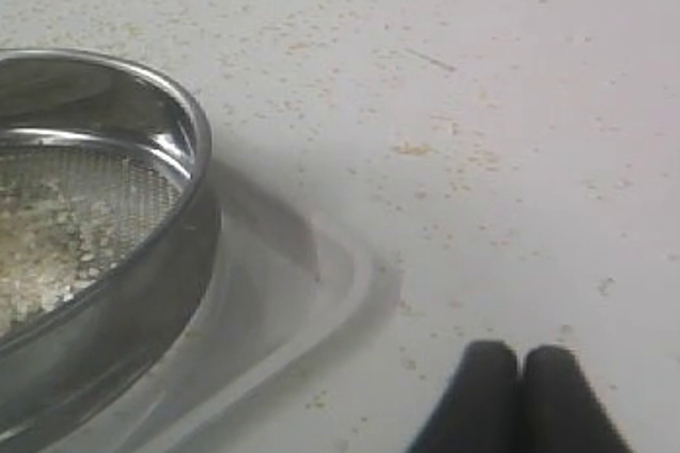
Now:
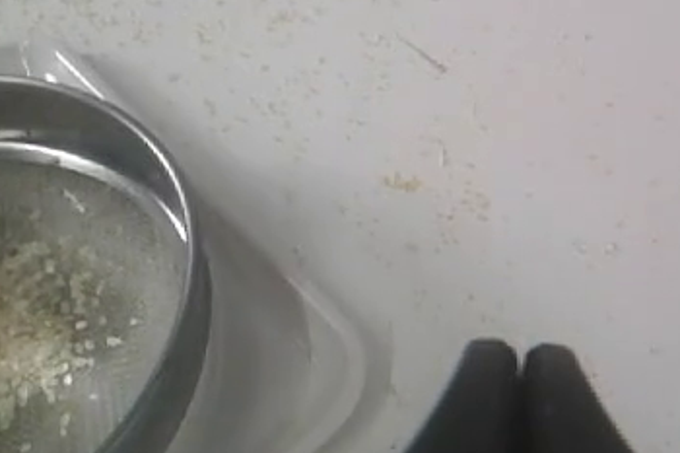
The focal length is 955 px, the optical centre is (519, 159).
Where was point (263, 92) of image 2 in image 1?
[279, 95]
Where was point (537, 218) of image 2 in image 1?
[546, 167]
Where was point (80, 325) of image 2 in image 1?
[86, 258]
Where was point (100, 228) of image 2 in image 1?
[114, 189]
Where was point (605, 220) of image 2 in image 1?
[615, 164]
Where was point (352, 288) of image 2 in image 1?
[362, 228]
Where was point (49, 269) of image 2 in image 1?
[61, 219]
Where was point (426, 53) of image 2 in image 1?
[435, 60]
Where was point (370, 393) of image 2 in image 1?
[378, 308]
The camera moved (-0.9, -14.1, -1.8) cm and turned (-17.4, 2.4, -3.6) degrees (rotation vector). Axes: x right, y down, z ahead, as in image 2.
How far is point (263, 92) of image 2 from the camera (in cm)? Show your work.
Match in image 1: (279, 95)
Lens distortion: small
Corrected for the turn = (279, 95) rotated by (17.4, -2.4, 3.6) degrees = (231, -233)
Shift in y = -233 - 92 = -325 px
Pixels from centre = -233 - 159 = -392 px
Depth = (focal length * move down - pixels from centre * move ahead) / shift = (955 * (-14.1) - (-392) * (-1.8)) / (-325) = (-13465.5 - 705.6) / (-325) = -14171.1 / (-325) = 43.6 cm
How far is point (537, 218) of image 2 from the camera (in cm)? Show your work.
Match in image 1: (546, 167)
Lens distortion: small
Corrected for the turn = (546, 167) rotated by (17.4, -2.4, 3.6) degrees = (515, -131)
Shift in y = -131 - 218 = -349 px
Pixels from centre = -131 - 159 = -290 px
Depth = (focal length * move down - pixels from centre * move ahead) / shift = (955 * (-14.1) - (-290) * (-1.8)) / (-349) = (-13465.5 - 522) / (-349) = -13987.5 / (-349) = 40.1 cm
